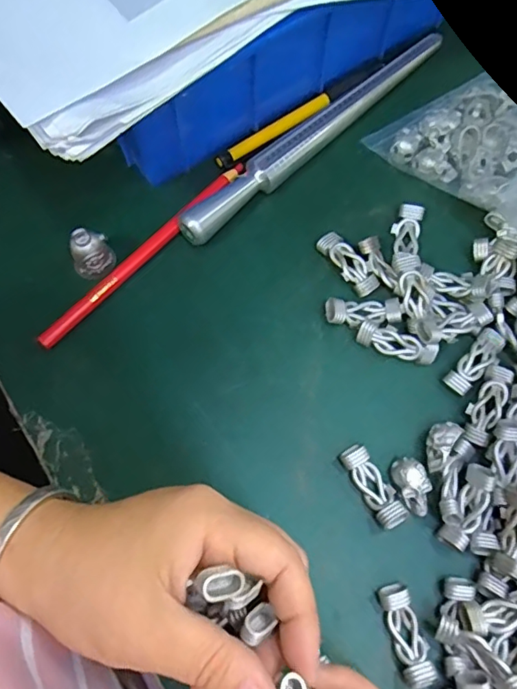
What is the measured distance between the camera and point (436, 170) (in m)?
0.342

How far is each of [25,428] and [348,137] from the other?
27.8cm

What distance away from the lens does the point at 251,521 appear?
19.9 cm

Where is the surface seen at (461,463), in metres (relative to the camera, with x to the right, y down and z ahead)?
(0.111, 0.065, 0.288)

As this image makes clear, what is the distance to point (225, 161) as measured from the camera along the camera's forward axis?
1.140ft

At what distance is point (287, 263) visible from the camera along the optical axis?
33.2 cm

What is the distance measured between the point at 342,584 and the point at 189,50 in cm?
28.4

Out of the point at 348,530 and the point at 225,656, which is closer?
the point at 225,656

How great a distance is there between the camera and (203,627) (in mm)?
189

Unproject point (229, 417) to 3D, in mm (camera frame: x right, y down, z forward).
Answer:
(-17, 42, 304)

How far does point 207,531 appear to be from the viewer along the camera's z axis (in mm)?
194

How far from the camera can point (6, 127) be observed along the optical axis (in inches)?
13.80

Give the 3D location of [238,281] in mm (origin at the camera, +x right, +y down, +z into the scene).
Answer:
(-13, -39, 328)

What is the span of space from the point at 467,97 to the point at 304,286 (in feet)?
0.578

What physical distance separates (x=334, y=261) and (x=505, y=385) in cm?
12.1

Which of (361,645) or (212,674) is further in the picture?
(361,645)

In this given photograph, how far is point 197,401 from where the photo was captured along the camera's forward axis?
305mm

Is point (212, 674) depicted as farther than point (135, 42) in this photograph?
No

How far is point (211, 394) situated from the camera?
30.6cm

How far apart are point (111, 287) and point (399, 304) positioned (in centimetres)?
17.4

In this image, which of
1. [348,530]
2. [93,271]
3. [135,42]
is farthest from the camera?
[93,271]

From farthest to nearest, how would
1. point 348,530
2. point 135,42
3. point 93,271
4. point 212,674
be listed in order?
point 93,271, point 348,530, point 135,42, point 212,674

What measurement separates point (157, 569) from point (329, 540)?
0.123 metres
